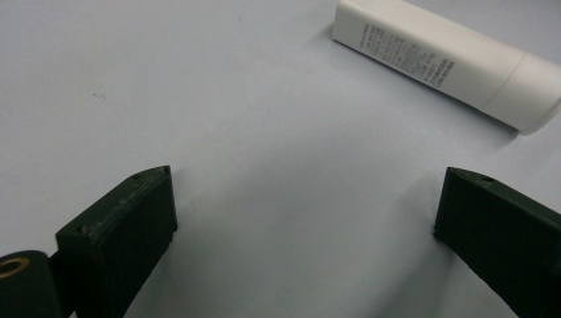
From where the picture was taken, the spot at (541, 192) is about 4.1 inches away.
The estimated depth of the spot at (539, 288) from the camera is 2.3 inches.
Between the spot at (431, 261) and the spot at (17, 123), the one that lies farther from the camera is the spot at (17, 123).
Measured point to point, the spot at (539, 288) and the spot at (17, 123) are 7.1 inches apart.
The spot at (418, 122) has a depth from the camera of 4.7 inches.
